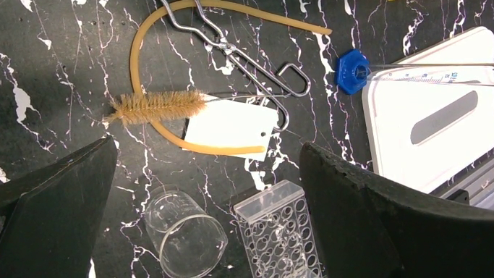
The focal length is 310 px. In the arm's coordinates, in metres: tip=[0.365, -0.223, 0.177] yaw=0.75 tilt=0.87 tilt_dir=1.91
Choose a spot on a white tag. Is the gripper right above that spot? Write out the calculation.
White tag: at (233, 124)
Where the gripper would land: (141, 113)
Gap right in the image ≈ 0.102 m
Gap up in the image ≈ -0.018 m
Image right, in the arm's axes = (cos(yaw), sin(yaw)) = (cos(0.75), sin(0.75)) = (0.732, 0.682)
Image up, in the arm's axes = (-sin(yaw), cos(yaw)) = (-0.682, 0.732)
Move = gap right × image right + gap up × image up = 0.102 × (0.732, 0.682) + (-0.018) × (-0.682, 0.732) = (0.087, 0.056) m
Goal = tip + move = (0.365, -0.223) + (0.087, 0.056) = (0.452, -0.167) m
Distance to move = √(0.087² + 0.056²) = 0.103 m
Lined up (within 0.02 m)? 0.103 ≥ 0.02, so no
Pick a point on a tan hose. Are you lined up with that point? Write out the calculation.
Tan hose: at (212, 3)
Where the gripper would land: (141, 113)
Gap right in the image ≈ 0.076 m
Gap up in the image ≈ 0.104 m
Image right, in the arm's axes = (cos(yaw), sin(yaw)) = (cos(0.75), sin(0.75)) = (0.732, 0.682)
Image up, in the arm's axes = (-sin(yaw), cos(yaw)) = (-0.682, 0.732)
Move = gap right × image right + gap up × image up = 0.076 × (0.732, 0.682) + 0.104 × (-0.682, 0.732) = (-0.015, 0.128) m
Goal = tip + move = (0.365, -0.223) + (-0.015, 0.128) = (0.350, -0.095) m
Distance to move = √((-0.015)² + 0.128²) = 0.129 m
Lined up (within 0.02 m)? 0.129 ≥ 0.02, so no
